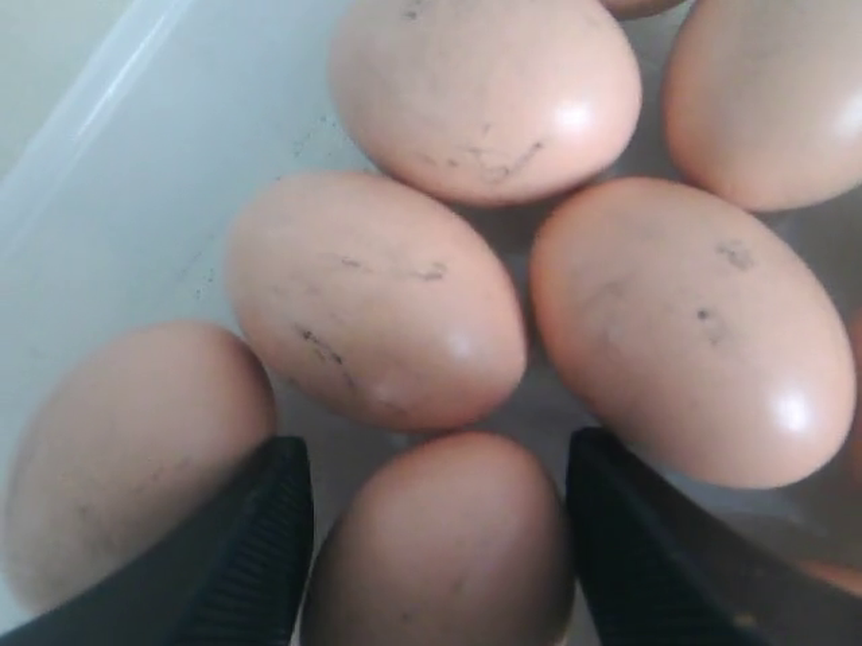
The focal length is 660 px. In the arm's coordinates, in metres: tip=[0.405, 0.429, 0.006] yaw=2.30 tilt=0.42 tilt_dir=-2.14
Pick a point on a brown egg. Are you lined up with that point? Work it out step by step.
Brown egg: pixel (447, 552)
Going straight down, the gripper lands at: (437, 484)
Gap right in the picture: about 0.004 m
Gap up in the picture: about -0.002 m
Picture right, in the arm's axes = (cos(yaw), sin(yaw)) = (cos(2.30), sin(2.30)) = (-0.666, 0.746)
Picture up, in the arm's axes = (-sin(yaw), cos(yaw)) = (-0.746, -0.666)
Move = gap right * picture right + gap up * picture up = 0.004 * (-0.666, 0.746) + (-0.002) * (-0.746, -0.666) = (-0.001, 0.004) m
Target = tip + move = (0.405, 0.429) + (-0.001, 0.004) = (0.404, 0.433) m
Length of the move = sqrt((-0.001)^2 + 0.004^2) = 0.004 m
Lined up (within 0.02 m)? 0.004 < 0.02, so yes
